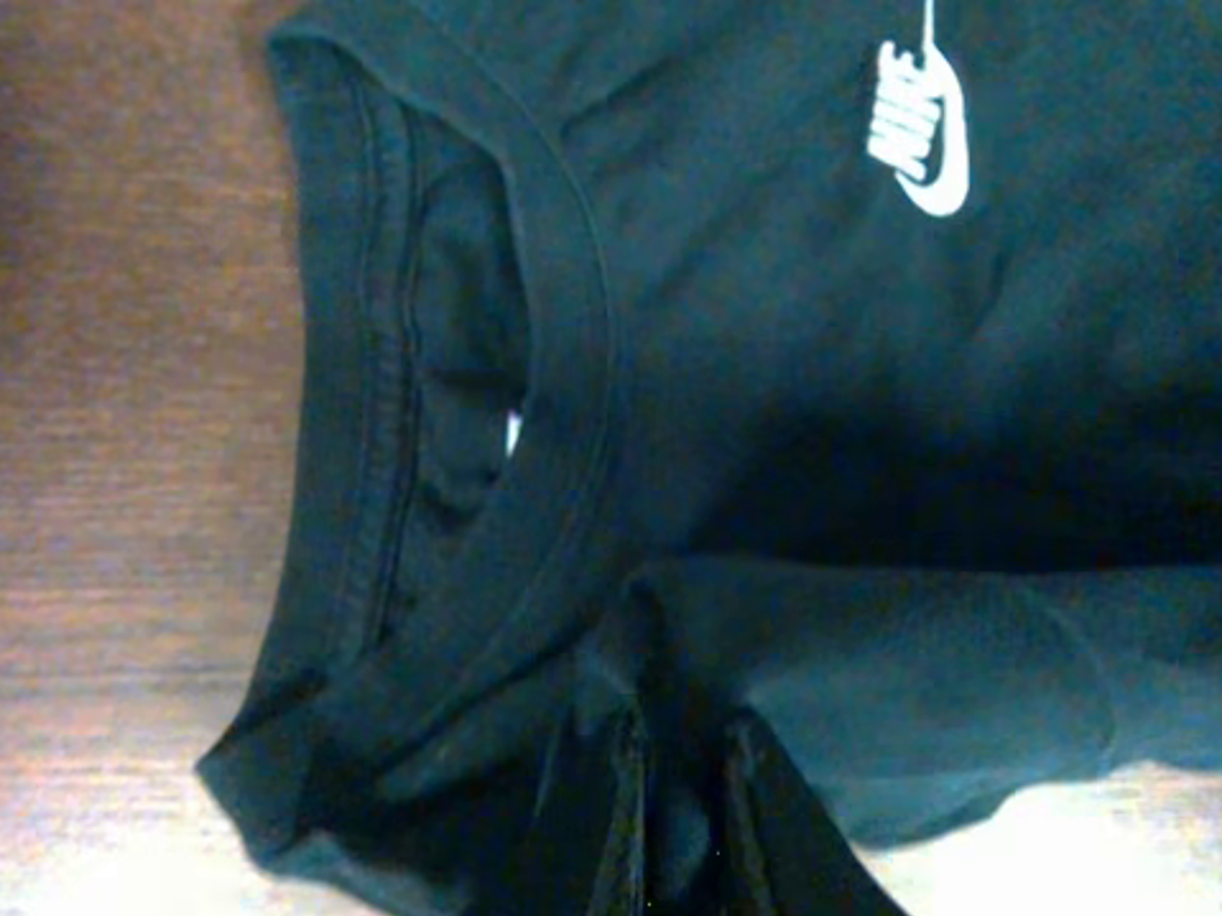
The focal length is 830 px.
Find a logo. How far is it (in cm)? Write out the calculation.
Pixel: (919, 116)
Edge pixels: (873, 108), (963, 108)
Size in the image = 963 - 873 = 90 px
Actual size ≈ 2.1 cm
Depth = focal length · actual size / size in the image = 830 · 2.1 / 90 = 19.4 cm
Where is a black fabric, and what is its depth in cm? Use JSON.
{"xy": [980, 506], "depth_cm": 19.1}
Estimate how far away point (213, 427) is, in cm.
17.7
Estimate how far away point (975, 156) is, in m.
0.191
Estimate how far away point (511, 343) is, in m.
0.180
